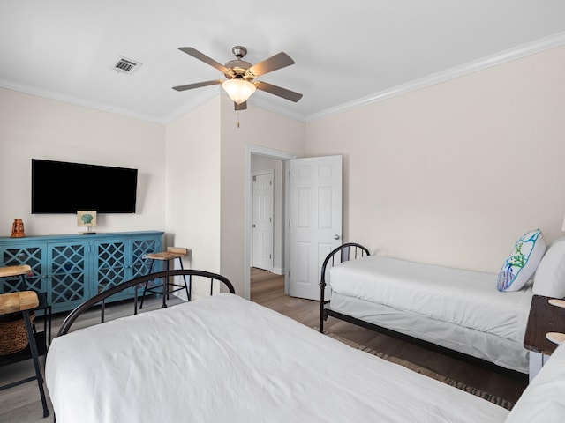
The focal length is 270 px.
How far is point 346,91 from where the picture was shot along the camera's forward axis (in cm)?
342

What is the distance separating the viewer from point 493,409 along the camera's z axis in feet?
2.81

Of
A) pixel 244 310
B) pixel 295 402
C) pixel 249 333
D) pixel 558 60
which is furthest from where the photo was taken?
pixel 558 60

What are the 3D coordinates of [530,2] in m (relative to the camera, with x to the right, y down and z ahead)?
(1.78, -1.51, 1.96)

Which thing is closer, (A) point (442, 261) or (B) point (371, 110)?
(A) point (442, 261)

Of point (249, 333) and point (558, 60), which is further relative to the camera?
point (558, 60)

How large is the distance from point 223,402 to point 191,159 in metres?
3.42

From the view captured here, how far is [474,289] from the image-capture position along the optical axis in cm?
209

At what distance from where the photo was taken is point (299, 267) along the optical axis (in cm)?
409

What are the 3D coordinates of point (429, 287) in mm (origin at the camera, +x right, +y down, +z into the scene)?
(1201, 624, 2225)

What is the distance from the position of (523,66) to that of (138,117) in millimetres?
4693

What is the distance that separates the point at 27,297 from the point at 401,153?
3.74 m

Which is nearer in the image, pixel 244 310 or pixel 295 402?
pixel 295 402

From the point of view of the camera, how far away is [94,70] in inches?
114

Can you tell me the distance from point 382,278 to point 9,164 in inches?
171

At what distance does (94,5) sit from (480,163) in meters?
3.61

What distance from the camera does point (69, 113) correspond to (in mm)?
3566

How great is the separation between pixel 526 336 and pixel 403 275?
1.33 meters

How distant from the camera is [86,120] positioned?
3701 mm

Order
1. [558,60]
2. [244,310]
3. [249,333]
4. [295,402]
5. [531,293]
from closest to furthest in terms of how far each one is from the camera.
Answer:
[295,402]
[249,333]
[244,310]
[531,293]
[558,60]

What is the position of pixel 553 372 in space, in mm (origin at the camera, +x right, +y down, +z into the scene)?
(702, 417, 704)

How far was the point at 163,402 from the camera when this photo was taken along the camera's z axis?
2.90ft

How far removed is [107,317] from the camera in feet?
10.7
